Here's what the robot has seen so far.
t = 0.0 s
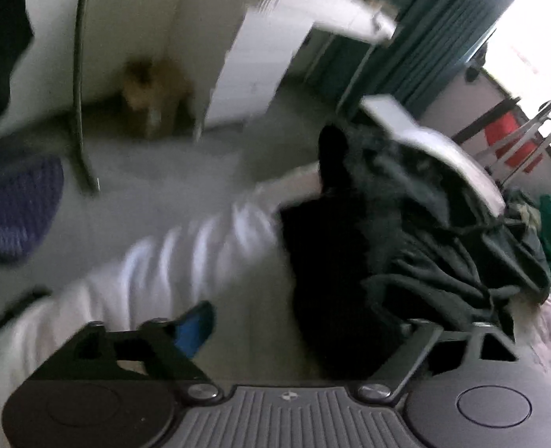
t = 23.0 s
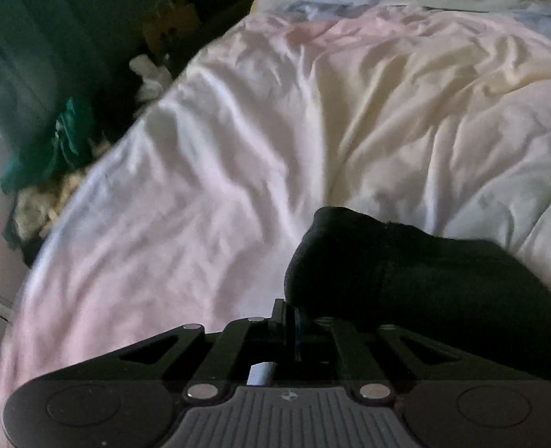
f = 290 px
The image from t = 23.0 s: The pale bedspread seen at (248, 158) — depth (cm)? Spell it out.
thirty-two centimetres

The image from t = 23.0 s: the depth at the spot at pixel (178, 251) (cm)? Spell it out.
twenty-eight centimetres

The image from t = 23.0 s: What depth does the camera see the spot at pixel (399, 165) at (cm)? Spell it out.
twenty-four centimetres

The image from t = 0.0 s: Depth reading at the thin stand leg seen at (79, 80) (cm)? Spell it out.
eighty-one centimetres

